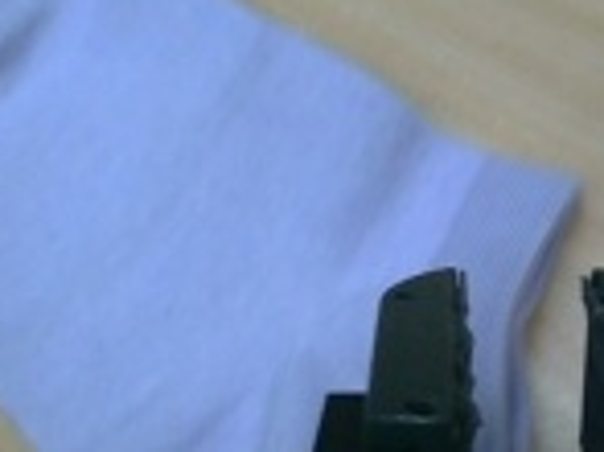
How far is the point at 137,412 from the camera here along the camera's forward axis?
0.144 meters

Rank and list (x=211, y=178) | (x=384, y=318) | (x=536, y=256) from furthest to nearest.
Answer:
(x=211, y=178), (x=536, y=256), (x=384, y=318)

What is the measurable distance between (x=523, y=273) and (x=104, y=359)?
69 millimetres

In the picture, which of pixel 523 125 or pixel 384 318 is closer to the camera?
pixel 384 318

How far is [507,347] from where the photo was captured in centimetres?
12.7

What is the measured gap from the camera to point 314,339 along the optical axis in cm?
14.0

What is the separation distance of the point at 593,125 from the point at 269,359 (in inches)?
2.65

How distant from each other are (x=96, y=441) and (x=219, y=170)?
0.050m

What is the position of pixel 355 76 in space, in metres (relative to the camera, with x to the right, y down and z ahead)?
(0.010, -0.027, 0.163)

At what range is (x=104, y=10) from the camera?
0.624 feet

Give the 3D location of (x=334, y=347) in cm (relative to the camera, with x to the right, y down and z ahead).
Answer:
(0.5, 1.9, 13.8)

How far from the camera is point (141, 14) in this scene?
0.186 m

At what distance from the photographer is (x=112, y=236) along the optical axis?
0.163m

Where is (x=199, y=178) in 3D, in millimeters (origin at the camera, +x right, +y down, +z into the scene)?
(-17, -8, 163)

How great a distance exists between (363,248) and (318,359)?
0.020m

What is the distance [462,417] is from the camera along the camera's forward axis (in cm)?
7.8

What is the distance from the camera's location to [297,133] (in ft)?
0.526

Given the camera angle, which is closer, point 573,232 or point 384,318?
point 384,318

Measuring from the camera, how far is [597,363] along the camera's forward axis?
90 mm

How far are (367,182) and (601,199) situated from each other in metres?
0.039

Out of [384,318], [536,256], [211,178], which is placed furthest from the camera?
[211,178]

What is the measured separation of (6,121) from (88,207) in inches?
1.20
